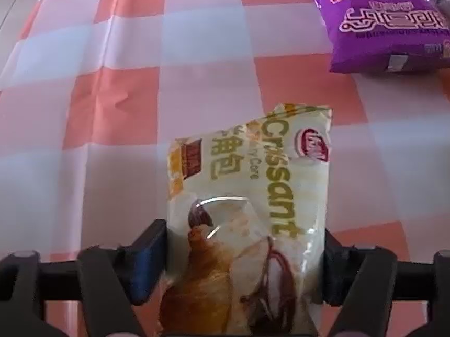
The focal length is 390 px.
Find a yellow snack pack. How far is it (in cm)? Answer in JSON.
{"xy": [246, 218], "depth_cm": 12.1}
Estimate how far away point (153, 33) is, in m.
0.248
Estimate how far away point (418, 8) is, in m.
0.210
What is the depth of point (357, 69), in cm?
20.4
